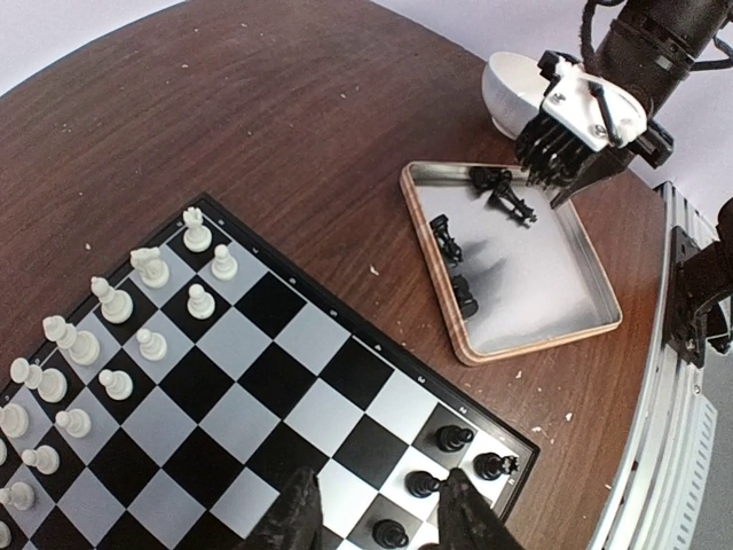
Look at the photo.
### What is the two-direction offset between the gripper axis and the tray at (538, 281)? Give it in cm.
Right by 13.0 cm, down by 3.3 cm

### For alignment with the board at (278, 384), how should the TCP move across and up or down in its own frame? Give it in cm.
Left by 5.5 cm, down by 4.3 cm

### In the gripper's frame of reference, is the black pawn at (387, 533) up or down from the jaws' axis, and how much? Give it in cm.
Down by 9.8 cm

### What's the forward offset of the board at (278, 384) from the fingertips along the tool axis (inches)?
~3.8 in

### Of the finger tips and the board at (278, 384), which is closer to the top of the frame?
The board at (278, 384)

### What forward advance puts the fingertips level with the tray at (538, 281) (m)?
~0.213 m

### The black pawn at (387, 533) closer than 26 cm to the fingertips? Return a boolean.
True

